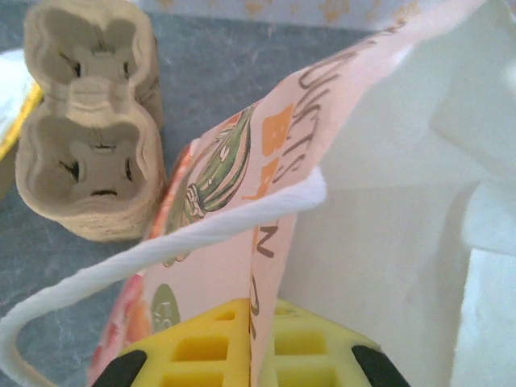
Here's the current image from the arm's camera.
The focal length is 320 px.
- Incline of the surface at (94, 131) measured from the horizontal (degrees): 77
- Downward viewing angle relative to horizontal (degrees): 65
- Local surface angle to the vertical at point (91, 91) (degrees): 83
